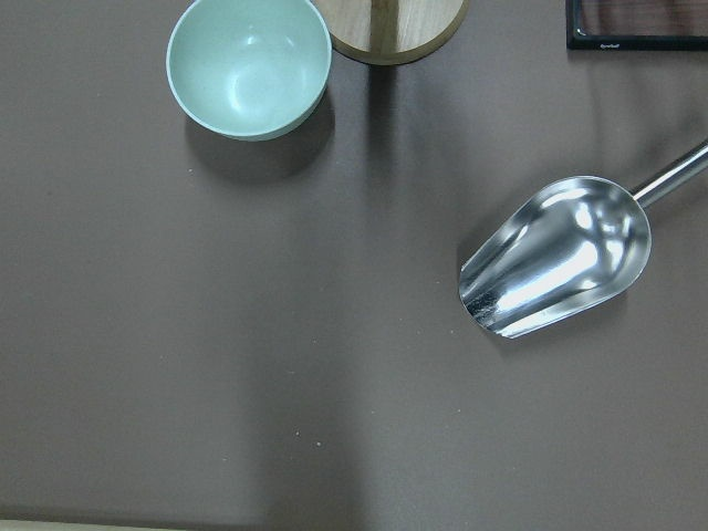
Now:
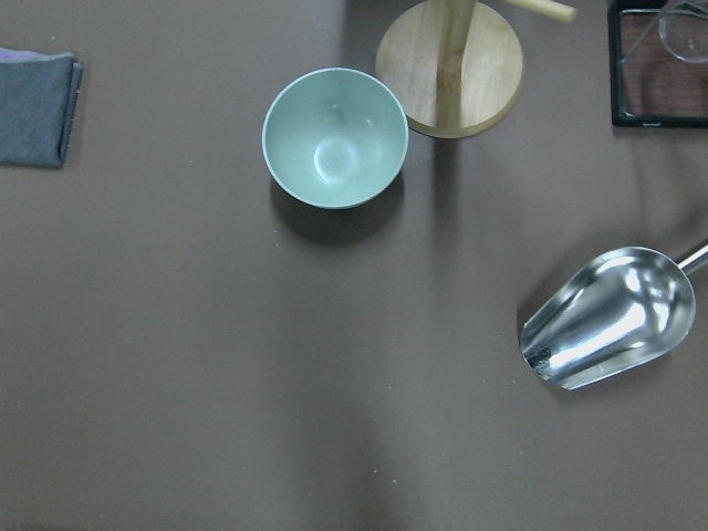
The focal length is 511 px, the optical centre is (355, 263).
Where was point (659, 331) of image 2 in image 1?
[612, 270]
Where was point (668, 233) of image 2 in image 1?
[625, 165]
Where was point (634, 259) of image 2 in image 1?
[586, 192]
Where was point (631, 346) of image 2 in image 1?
[581, 288]
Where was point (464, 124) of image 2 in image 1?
[401, 48]
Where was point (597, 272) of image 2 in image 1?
[544, 206]
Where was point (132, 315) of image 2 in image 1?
[31, 265]
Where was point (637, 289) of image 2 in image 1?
[589, 226]
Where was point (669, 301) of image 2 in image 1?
[624, 238]
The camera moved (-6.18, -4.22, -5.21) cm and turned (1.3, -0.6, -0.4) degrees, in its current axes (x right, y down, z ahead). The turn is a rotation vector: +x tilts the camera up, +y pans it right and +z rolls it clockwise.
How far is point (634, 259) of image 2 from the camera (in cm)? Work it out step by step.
Match in image 1: (586, 192)
Lens distortion: small
Corrected for the turn = (586, 192) rotated by (-1.3, 0.6, 0.4) degrees = (592, 205)
Parallax in y = 205 - 259 = -54 px
Pixels from centre = 205 - 263 = -58 px
Depth = (focal length * move down - pixels from centre * move ahead) / parallax = (511 * (-4.22) - (-58) * (-5.21)) / (-54) = (-2156.42 - 302.18) / (-54) = -2458.6 / (-54) = 45.5 cm
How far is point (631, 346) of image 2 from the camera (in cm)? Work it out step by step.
Match in image 1: (581, 288)
Lens distortion: small
Corrected for the turn = (581, 288) rotated by (-1.3, 0.6, 0.4) degrees = (588, 301)
Parallax in y = 301 - 346 = -45 px
Pixels from centre = 301 - 263 = 38 px
Depth = (focal length * move down - pixels from centre * move ahead) / parallax = (511 * (-4.22) - 38 * (-5.21)) / (-45) = (-2156.42 - (-197.98)) / (-45) = -1958.44 / (-45) = 43.5 cm
